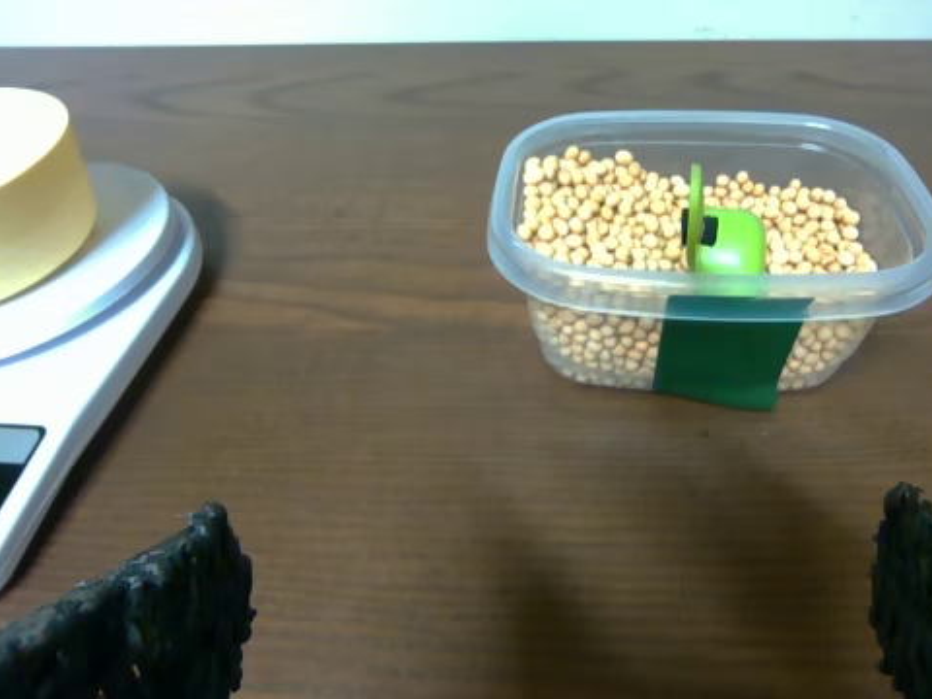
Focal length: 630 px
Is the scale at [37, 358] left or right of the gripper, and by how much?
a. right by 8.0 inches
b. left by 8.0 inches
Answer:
b.
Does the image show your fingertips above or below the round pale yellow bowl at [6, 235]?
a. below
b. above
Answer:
a.
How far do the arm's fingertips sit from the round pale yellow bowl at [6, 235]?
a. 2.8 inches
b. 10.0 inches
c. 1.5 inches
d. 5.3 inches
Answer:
b.
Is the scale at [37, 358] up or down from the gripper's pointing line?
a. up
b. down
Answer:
b.
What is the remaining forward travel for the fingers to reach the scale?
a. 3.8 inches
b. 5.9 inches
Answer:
b.
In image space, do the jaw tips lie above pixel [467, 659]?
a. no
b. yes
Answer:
b.
